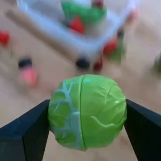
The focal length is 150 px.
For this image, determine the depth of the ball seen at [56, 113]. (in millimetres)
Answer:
about 85 millimetres
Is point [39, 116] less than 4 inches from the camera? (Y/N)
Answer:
Y
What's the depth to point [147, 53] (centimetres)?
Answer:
about 27.6 centimetres
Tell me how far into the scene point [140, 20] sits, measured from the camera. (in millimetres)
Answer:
about 305 millimetres
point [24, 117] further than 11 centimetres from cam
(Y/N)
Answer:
N
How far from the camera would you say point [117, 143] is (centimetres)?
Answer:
about 23.2 centimetres
